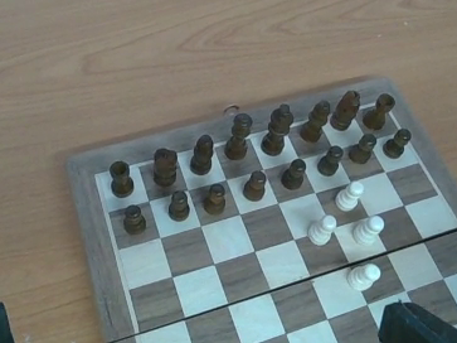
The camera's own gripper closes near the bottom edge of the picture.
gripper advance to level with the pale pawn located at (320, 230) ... 220 mm
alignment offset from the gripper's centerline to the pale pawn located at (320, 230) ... 88 mm to the right, then 121 mm down
